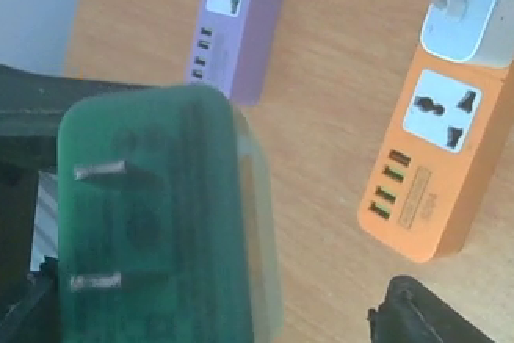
- Does the white charger @ <480, 28> lie within pixel columns 0 to width / 2?
[a] no
[b] yes
- a
- As seen from the camera, a string stretched from the white charger @ <480, 28> to the gripper would run in which direction, right or left?
[a] right
[b] left
- b
- Which way, left or right, should a helper shove the orange power strip @ <431, 174>, as seen by the camera, so the gap between it and the gripper grows?
[a] left
[b] right
- b
